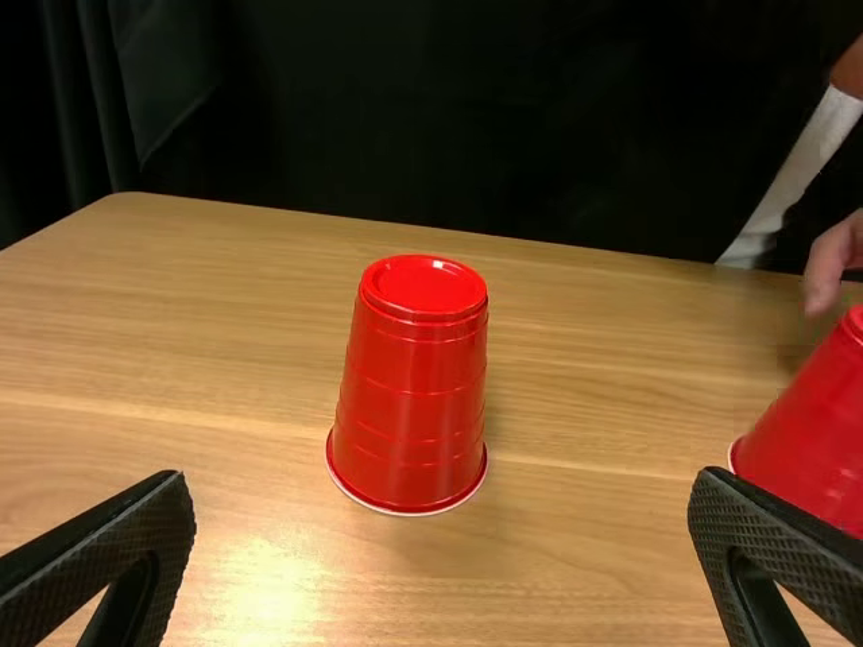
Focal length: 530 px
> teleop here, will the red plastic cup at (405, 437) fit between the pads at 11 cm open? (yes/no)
Yes.
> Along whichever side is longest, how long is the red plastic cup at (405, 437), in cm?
13.5 cm.
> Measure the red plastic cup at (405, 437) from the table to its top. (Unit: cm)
10.9 cm.
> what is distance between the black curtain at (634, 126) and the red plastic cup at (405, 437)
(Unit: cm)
49.1 cm.
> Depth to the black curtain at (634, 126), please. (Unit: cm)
58.9 cm.
